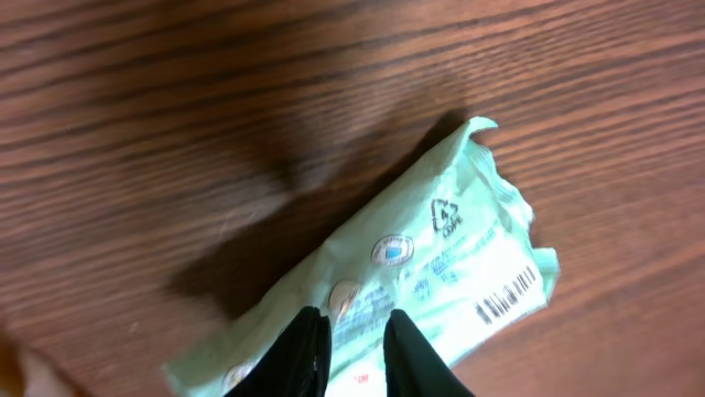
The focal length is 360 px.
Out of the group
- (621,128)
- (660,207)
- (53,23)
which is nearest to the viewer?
(53,23)

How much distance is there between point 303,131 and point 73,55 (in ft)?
0.188

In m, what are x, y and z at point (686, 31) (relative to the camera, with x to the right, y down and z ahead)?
(0.099, -0.050, 0.105)

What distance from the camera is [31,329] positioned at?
0.400ft

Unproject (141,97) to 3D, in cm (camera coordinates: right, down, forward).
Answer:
(-5.4, -2.6, 9.1)

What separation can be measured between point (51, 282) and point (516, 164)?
0.157 metres

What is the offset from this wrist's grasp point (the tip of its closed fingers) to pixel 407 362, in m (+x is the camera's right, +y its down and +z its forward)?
(0.011, -0.003, -0.029)

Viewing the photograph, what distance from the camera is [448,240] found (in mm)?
99

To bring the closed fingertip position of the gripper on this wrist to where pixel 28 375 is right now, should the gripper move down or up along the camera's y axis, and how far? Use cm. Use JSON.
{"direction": "down", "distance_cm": 3.2}

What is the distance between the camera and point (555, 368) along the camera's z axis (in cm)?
18.8

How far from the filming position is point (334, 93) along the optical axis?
9.8 cm

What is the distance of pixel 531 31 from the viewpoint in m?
0.098

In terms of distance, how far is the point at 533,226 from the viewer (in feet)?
0.441

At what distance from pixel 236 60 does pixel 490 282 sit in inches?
3.74

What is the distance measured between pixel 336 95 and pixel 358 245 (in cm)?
4.2

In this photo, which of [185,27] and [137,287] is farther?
[137,287]

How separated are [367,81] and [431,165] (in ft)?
0.097

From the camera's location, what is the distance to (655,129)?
4.77 inches

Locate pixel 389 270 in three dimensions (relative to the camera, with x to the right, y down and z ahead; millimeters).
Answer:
(10, 19, 97)

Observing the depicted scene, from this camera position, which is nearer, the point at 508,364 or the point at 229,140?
the point at 229,140

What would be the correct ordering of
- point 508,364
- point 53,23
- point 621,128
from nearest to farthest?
point 53,23, point 621,128, point 508,364

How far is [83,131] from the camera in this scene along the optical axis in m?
0.093

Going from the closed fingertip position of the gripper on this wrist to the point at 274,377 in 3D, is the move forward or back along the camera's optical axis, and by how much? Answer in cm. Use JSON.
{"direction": "back", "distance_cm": 3.6}

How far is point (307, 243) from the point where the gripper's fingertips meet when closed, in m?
0.036

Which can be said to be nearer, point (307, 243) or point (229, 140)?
point (229, 140)

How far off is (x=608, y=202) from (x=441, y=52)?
3.62 inches

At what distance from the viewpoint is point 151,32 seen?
0.084 m
